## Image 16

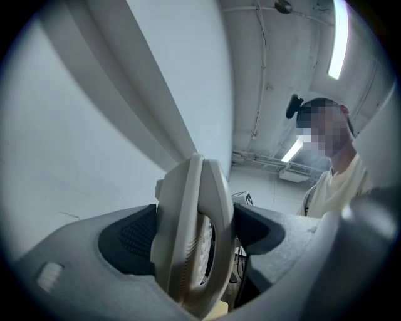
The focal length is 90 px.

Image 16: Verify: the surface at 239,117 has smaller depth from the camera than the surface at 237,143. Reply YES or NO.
YES.
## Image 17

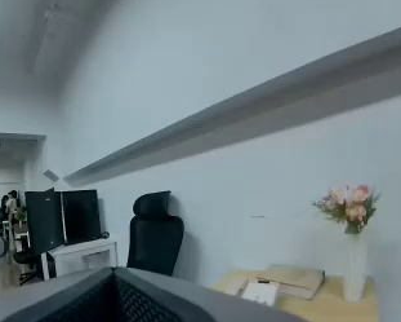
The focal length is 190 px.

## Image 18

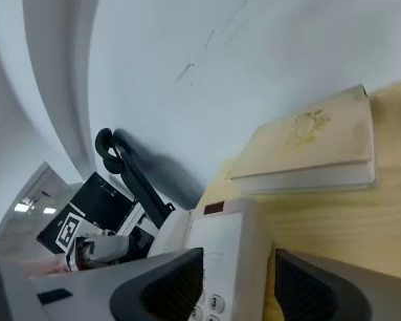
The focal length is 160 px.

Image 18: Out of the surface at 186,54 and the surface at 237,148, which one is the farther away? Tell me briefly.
That would be the surface at 237,148.
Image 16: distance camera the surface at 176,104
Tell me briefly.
That's 30 cm.
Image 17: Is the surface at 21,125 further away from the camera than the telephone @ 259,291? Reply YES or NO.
YES.
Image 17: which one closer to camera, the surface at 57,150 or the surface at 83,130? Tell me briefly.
The surface at 83,130 is closest.
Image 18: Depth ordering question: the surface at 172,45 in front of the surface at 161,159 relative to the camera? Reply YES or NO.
YES.
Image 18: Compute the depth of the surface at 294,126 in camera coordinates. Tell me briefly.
The camera is 21 cm from the surface at 294,126.
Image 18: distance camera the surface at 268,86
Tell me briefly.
About 27 cm.
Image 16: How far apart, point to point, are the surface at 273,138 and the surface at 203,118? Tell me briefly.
Around 261 cm.
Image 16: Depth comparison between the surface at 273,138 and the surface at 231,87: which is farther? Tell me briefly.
It would be the surface at 273,138.
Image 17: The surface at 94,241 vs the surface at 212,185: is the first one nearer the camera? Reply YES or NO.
NO.
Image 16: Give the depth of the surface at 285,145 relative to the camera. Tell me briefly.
Roughly 216 cm from the viewpoint.
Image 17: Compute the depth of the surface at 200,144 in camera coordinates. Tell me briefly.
I'd estimate 114 cm.
